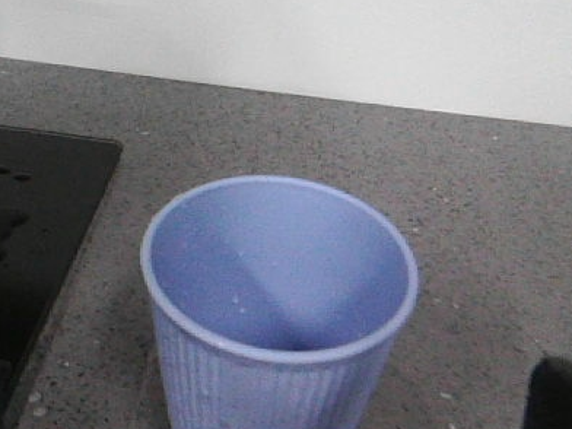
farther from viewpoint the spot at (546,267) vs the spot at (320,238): the spot at (546,267)
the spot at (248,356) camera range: 18 cm
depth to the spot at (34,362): 30 cm
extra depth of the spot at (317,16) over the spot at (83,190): 10 cm
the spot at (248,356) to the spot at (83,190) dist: 25 cm
